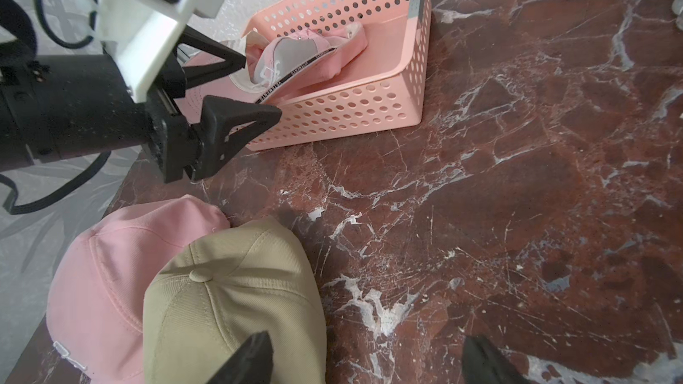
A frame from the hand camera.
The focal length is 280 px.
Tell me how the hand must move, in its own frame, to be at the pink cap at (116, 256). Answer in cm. left 24.8, down 9.8 and forward 15.7
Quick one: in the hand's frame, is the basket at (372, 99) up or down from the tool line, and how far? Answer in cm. up 3.0
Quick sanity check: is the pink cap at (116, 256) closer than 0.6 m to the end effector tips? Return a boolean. True
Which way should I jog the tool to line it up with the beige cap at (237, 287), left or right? left
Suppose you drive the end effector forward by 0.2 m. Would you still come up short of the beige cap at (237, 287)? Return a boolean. False
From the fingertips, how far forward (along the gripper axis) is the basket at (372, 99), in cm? 23.0
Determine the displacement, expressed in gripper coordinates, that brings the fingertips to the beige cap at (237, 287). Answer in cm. left 10.1, down 7.9 and forward 10.1
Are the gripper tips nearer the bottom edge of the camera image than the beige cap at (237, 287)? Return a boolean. True
